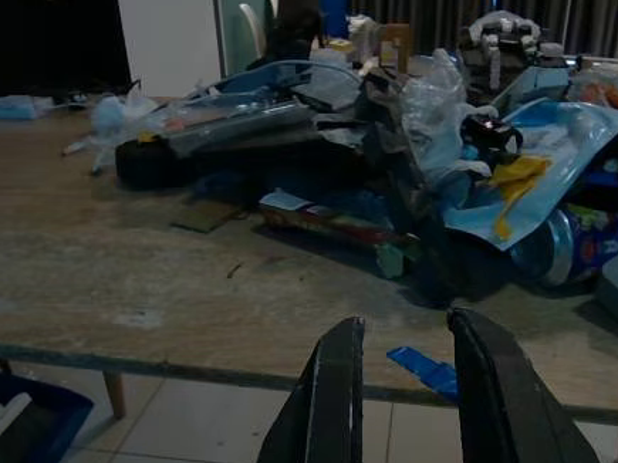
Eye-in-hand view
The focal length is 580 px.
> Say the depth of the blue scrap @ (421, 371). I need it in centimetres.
about 30.4 centimetres
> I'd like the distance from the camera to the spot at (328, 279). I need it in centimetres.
about 39.9 centimetres
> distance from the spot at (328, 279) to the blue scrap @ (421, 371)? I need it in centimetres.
about 11.4 centimetres
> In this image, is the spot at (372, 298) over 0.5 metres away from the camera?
no
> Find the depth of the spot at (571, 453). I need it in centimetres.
about 6.8 centimetres
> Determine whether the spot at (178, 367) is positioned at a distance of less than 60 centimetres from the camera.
yes
